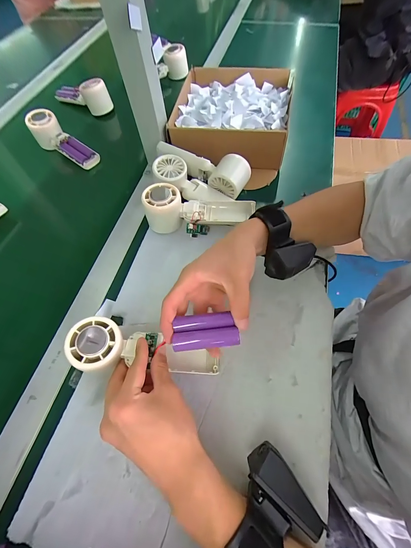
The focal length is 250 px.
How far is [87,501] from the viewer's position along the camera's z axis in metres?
0.242

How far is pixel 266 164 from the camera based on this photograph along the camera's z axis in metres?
0.444

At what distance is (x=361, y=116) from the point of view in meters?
1.488

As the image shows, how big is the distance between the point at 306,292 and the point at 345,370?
17.2 centimetres

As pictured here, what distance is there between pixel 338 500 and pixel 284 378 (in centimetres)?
24.5

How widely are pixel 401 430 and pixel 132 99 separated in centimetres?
53.2

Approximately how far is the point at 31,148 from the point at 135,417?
70.6 centimetres

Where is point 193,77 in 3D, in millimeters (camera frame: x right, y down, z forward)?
(-24, -401, 515)

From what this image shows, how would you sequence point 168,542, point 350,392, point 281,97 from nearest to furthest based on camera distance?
point 168,542 < point 350,392 < point 281,97

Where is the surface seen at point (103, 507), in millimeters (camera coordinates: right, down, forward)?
(-97, 222, 241)

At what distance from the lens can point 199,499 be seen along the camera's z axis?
196 millimetres

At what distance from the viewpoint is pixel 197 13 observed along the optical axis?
3.695 ft

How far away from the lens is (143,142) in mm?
451

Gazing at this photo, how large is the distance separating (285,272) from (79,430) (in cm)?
28.3

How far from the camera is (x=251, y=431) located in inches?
10.47

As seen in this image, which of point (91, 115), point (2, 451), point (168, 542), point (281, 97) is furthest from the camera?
point (91, 115)

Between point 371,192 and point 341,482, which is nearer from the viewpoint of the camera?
point 371,192

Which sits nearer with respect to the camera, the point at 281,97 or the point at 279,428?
the point at 279,428

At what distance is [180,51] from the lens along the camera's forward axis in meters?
0.609

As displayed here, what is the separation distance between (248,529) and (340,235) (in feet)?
1.091

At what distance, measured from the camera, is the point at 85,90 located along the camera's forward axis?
1.807 ft

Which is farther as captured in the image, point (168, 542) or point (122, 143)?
point (122, 143)

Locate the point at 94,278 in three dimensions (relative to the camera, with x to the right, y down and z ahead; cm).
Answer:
(-16.7, 0.7, 38.0)
